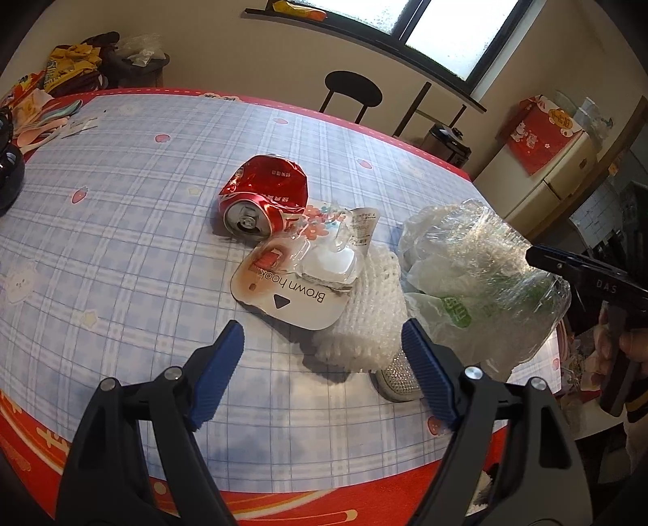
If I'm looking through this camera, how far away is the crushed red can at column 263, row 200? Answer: ~222 millimeters
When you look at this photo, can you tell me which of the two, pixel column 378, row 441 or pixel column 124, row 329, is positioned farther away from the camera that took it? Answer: pixel column 378, row 441
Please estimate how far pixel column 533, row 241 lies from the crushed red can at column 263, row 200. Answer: ~2331 millimeters
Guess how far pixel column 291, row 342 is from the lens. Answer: ~214 millimeters
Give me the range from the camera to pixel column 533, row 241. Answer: ~1599 millimeters
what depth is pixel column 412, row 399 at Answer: ~216 millimeters
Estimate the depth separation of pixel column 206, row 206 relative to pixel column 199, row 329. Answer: ~71 millimeters
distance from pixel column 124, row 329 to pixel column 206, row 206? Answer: ~164 millimeters
